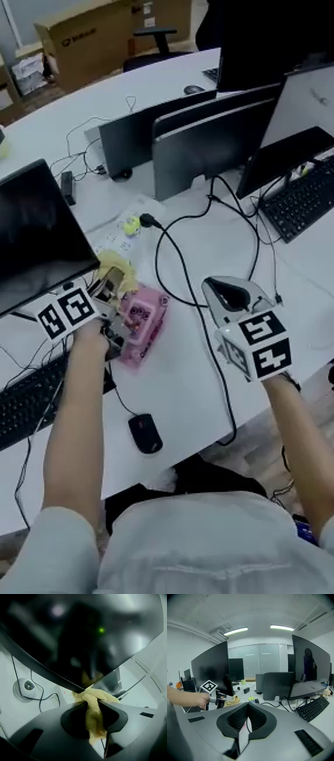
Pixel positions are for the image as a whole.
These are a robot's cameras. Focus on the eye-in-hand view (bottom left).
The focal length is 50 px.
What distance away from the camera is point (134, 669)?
2.197m

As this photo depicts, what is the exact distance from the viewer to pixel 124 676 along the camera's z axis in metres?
2.477

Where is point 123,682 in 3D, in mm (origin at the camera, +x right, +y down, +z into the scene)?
(2411, 345, 2399)

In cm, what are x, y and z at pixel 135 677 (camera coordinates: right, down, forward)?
(313.5, -1.6, 201.7)

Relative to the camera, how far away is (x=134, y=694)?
1.771 metres

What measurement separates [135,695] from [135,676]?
1194mm

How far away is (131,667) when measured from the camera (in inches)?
92.33

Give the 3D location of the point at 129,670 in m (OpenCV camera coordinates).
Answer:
(2.982, -0.463, 2.388)

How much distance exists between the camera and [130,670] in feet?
7.689

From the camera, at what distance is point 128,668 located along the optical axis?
246.1cm

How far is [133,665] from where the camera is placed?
2304 mm

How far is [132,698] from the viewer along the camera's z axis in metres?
1.763

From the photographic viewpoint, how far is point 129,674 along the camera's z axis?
2287mm
